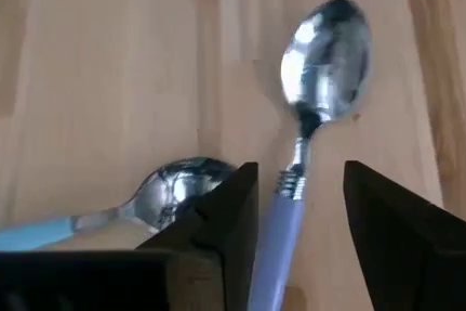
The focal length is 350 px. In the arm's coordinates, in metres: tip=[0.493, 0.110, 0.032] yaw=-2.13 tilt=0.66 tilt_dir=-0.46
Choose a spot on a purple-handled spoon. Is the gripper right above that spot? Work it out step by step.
Purple-handled spoon: at (290, 181)
Going straight down, the gripper lands at: (302, 188)
Gap right in the image ≈ -0.005 m
Gap up in the image ≈ 0.003 m
Image right, in the arm's axes = (cos(yaw), sin(yaw)) = (cos(-2.13), sin(-2.13)) = (-0.531, -0.848)
Image up, in the arm's axes = (-sin(yaw), cos(yaw)) = (0.848, -0.531)
Move = gap right × image right + gap up × image up = -0.005 × (-0.531, -0.848) + 0.003 × (0.848, -0.531) = (0.005, 0.003) m
New position = tip + move = (0.493, 0.110) + (0.005, 0.003) = (0.498, 0.113) m
Distance to move = √(0.005² + 0.003²) = 0.006 m
Lined up (within 0.02 m)? 0.006 < 0.02, so yes
